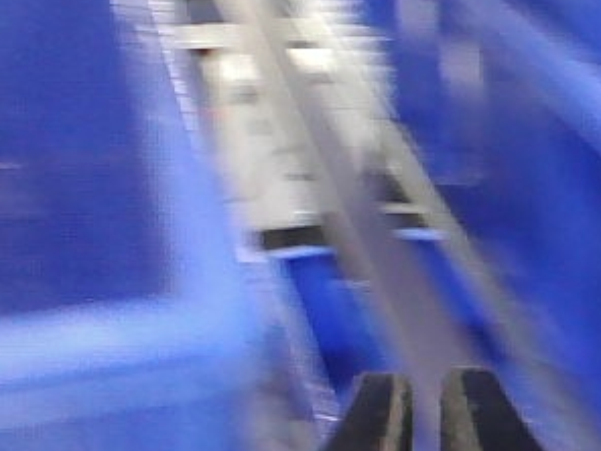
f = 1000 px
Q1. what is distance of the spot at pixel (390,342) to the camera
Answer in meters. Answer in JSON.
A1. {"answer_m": 0.463}

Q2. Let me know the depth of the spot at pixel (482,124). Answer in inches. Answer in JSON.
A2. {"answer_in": 21.8}

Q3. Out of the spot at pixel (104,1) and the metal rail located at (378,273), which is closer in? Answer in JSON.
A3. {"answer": "metal rail located at (378,273)"}

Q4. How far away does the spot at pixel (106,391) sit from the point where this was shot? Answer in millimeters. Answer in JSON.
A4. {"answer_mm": 244}

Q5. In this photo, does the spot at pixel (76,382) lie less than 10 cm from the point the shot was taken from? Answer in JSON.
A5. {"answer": false}

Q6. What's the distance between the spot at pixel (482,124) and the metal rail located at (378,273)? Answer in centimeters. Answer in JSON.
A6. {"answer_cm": 10.5}

